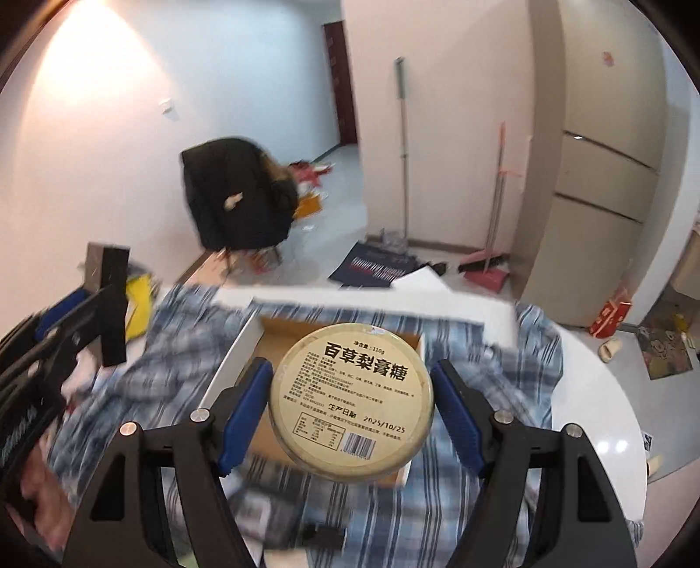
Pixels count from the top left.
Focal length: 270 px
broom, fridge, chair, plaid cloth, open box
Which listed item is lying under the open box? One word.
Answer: Cloth
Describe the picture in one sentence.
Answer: A gripper with blue-padded jaws holds a round, pale yellow container with Chinese writing over an open box on a plaid cloth, with a chair, a broom and a fridge in the room behind.
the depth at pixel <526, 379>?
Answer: ~27.2 cm
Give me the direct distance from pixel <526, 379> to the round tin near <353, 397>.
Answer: ~29.1 cm
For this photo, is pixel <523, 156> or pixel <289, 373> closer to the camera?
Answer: Pixel <289, 373>
